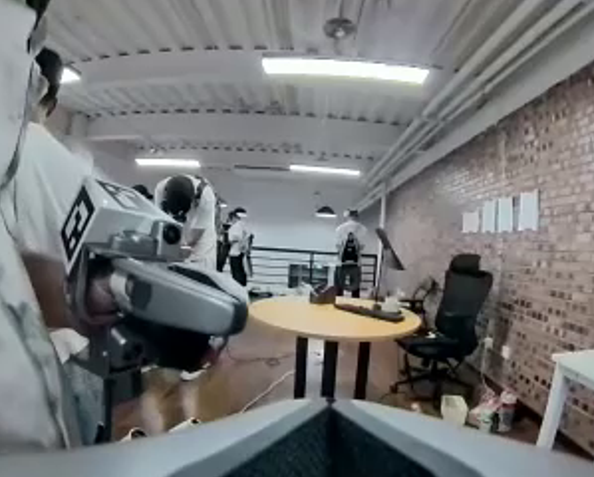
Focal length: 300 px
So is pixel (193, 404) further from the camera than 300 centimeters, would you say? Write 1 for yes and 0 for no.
0
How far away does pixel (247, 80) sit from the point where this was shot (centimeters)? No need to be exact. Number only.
278
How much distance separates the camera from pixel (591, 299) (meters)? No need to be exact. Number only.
1.18
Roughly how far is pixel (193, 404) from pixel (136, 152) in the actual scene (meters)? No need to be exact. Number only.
5.06
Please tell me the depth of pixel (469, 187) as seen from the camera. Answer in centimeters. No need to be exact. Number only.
271
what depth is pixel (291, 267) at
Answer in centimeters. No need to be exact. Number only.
517
